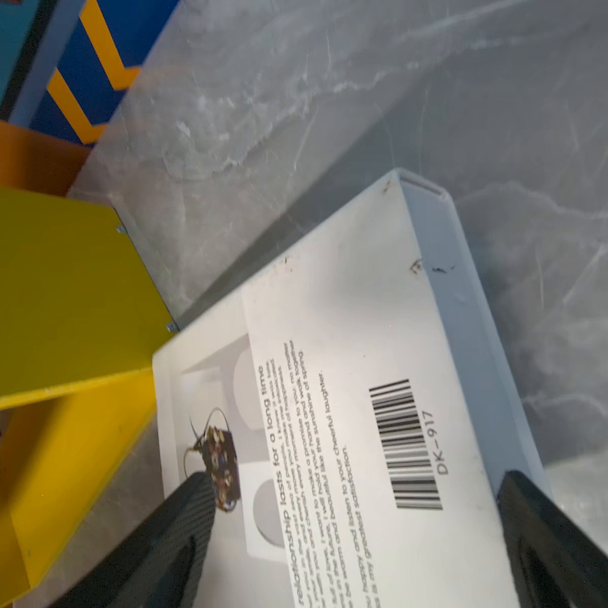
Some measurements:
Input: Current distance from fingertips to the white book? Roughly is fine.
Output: roughly 0.05 meters
